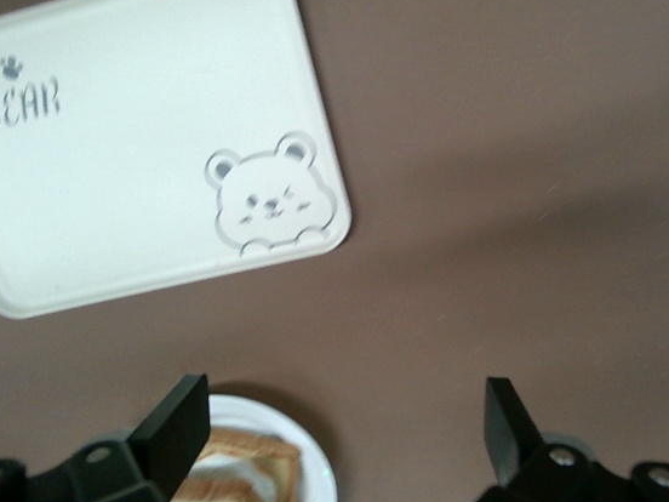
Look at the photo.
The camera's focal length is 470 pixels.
The approach-axis offset between the TCP and the plate @ column 235, row 412 is 0.283 metres.
Centering the claw on the bread slice @ column 275, row 457 means moving it 0.092 metres left and 0.210 metres down.
Seen from the wrist camera, the plate @ column 235, row 412 is offset from the fingertips by 0.132 metres left.
